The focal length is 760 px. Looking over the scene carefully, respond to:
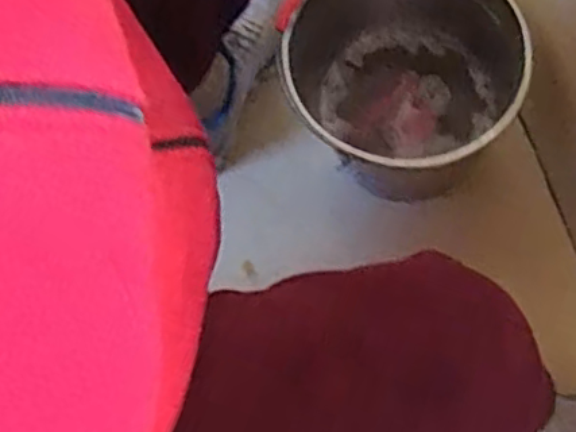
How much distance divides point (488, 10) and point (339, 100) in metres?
0.195

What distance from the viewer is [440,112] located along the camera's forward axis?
2.780 ft

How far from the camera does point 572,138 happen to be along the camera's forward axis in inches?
31.65

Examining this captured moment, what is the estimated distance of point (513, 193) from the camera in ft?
2.848

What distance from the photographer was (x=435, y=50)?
865 mm

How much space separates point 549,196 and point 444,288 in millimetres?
490

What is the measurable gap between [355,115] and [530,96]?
20.2 cm

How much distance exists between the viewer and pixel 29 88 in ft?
0.817

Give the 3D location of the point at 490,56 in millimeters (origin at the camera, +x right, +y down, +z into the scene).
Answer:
(229, -181, 830)

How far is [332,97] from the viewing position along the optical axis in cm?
86.9

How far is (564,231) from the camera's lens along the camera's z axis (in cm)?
83.9

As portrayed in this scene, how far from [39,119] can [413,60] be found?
0.679 meters

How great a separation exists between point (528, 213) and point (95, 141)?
692mm

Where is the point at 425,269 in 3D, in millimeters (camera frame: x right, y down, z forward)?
(78, 30, 417)

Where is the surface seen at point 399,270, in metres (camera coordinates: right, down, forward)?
(0.064, 0.031, 0.422)

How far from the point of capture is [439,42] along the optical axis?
2.819ft

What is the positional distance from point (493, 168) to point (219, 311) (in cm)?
51.7

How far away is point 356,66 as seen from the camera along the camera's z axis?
883mm
